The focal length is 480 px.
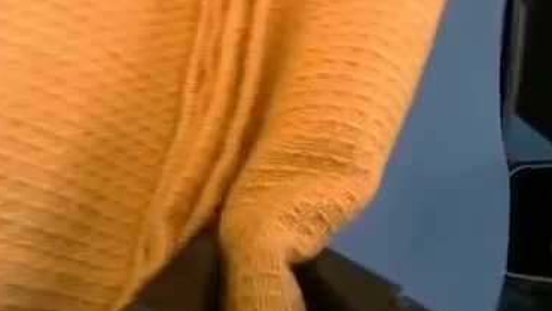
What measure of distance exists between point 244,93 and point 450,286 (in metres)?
0.099

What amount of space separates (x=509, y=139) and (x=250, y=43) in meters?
0.125

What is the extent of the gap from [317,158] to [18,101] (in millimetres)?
64

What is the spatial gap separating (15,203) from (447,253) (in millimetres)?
132

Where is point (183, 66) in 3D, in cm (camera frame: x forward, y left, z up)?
(12.1, 2.4, 2.3)

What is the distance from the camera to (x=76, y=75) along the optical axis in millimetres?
106

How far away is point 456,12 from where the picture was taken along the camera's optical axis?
18.0 centimetres

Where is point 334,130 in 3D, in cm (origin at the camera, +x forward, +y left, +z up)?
(9.9, -1.1, 0.5)

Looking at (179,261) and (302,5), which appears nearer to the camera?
(179,261)

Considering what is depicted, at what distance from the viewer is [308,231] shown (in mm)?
92

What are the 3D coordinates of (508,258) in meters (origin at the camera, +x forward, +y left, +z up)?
(0.187, -0.083, -0.038)

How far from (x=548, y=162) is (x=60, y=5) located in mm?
169

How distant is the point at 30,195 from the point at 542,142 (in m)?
0.180

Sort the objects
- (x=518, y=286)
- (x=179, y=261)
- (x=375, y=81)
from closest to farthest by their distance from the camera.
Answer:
(x=179, y=261) → (x=375, y=81) → (x=518, y=286)

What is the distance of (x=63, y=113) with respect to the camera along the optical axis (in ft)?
0.336

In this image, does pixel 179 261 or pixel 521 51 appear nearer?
pixel 179 261

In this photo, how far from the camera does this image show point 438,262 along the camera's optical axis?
0.530 ft

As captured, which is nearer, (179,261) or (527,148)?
(179,261)

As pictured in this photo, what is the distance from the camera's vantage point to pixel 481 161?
0.593ft

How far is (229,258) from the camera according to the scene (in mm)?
91

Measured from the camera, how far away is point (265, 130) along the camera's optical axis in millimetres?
107

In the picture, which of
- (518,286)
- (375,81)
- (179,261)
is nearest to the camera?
(179,261)

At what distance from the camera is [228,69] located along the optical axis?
11.7cm
